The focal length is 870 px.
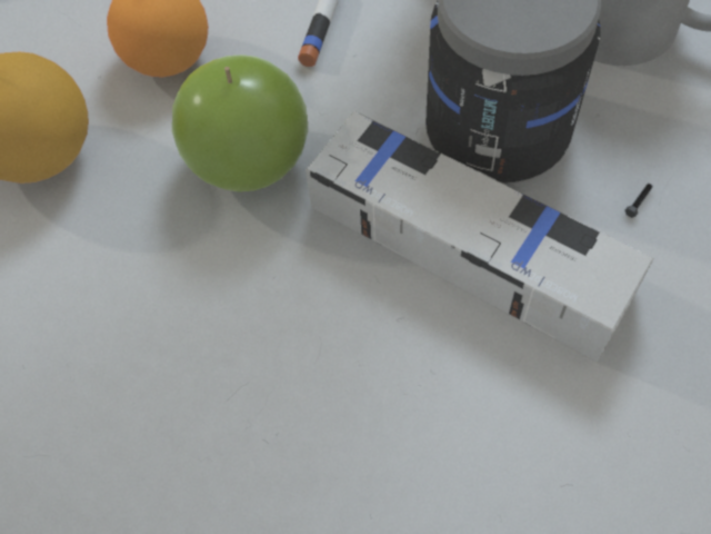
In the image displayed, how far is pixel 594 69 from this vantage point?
0.538 meters

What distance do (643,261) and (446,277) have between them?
3.99 inches

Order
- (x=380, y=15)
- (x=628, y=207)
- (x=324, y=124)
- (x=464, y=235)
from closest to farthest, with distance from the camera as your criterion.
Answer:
(x=464, y=235) < (x=628, y=207) < (x=324, y=124) < (x=380, y=15)

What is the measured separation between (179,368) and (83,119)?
15.4cm

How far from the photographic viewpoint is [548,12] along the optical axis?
0.421 meters

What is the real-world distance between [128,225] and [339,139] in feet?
0.430

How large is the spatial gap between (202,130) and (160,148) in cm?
7.9

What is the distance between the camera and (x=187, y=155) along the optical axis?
46.6cm

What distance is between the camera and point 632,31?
513 mm

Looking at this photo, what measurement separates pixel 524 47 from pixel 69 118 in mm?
247

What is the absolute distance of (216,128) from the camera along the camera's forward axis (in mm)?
449

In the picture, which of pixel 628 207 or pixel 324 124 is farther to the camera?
pixel 324 124

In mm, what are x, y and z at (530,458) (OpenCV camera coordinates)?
(85, 93, 421)

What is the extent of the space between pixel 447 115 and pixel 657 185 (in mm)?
130

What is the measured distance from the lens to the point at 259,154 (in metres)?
0.456

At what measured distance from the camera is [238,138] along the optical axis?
1.475 feet

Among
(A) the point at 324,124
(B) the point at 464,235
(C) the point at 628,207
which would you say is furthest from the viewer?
(A) the point at 324,124

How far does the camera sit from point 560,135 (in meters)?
0.470

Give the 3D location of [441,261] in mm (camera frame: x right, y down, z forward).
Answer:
(45, -3, 456)

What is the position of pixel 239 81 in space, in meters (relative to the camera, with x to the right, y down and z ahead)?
(-0.060, -0.096, 0.454)

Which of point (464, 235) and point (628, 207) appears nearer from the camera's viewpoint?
point (464, 235)

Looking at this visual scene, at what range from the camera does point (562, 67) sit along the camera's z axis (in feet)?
1.391
